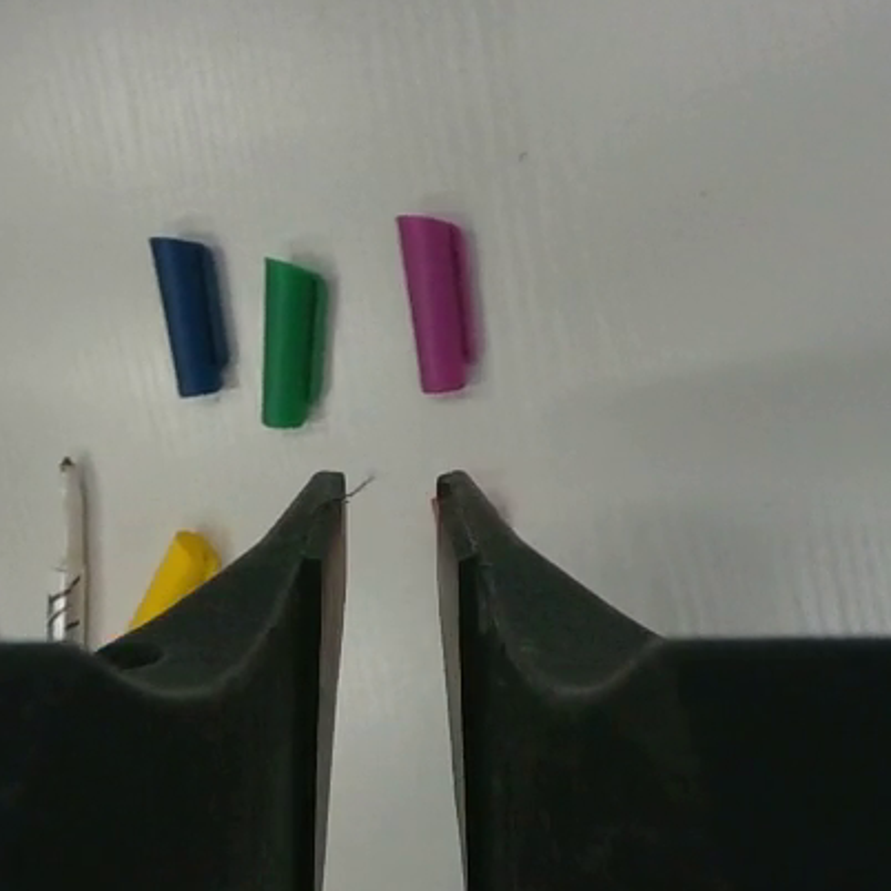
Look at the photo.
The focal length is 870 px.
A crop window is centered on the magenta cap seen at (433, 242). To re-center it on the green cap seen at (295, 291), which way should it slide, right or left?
Left

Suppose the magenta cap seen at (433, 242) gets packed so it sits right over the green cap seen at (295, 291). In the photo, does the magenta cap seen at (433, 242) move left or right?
Left

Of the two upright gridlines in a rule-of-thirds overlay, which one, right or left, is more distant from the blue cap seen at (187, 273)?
Right

